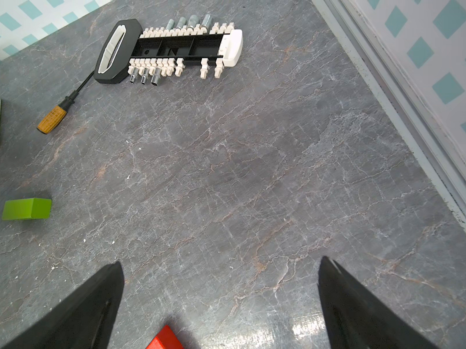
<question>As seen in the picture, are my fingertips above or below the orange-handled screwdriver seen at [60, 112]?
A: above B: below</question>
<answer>B: below</answer>
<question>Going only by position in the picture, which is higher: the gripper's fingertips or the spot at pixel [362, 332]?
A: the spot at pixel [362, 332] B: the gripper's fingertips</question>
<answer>B: the gripper's fingertips</answer>
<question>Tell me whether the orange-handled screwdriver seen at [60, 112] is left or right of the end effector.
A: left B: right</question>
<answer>A: left</answer>
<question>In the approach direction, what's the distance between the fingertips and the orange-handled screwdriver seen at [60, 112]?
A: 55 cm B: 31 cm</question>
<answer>B: 31 cm</answer>
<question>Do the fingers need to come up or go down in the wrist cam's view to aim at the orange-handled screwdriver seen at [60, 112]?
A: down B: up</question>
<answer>B: up</answer>
